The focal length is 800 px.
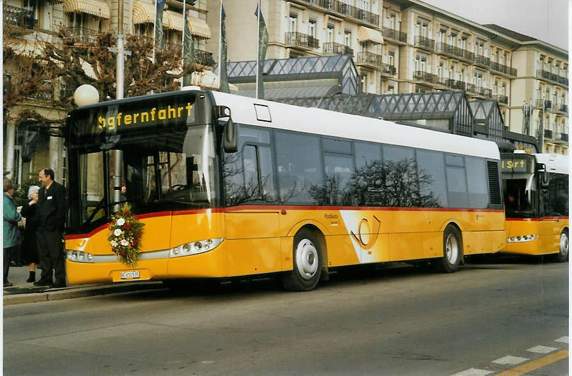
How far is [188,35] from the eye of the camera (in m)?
29.5

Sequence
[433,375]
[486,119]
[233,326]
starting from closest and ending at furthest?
[433,375] → [233,326] → [486,119]

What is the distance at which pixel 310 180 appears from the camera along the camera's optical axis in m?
13.1

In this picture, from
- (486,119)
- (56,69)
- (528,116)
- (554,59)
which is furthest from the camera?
(486,119)

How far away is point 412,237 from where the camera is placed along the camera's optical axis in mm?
15945

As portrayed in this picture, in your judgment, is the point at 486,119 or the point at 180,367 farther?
the point at 486,119

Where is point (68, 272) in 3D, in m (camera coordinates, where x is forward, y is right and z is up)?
(11.91, -3.25, -1.26)

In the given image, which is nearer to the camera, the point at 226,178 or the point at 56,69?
the point at 226,178

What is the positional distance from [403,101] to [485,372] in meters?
35.4

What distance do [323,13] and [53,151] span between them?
35145 millimetres

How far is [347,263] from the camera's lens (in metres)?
13.9

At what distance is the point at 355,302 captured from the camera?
453 inches

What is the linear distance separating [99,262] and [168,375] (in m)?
5.64

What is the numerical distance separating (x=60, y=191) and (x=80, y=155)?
117 centimetres

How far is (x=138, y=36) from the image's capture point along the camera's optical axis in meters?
25.1

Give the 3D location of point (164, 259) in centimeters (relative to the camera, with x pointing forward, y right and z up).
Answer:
(1119, -171, -101)

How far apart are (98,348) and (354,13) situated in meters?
29.6

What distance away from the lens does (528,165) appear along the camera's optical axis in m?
19.8

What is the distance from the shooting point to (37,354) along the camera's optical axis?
285 inches

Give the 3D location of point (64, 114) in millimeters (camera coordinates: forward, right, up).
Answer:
(25172, -7008, 2329)

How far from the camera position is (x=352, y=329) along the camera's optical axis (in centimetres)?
877

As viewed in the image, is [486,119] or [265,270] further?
[486,119]

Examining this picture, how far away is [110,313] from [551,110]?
233 inches
